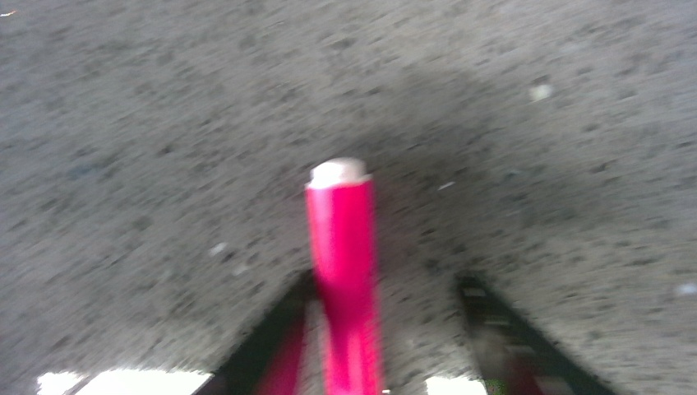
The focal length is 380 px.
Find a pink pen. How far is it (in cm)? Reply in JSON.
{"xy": [339, 187], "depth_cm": 8.5}
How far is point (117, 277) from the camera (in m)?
0.115
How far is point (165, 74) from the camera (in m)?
0.110
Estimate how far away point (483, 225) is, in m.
0.100
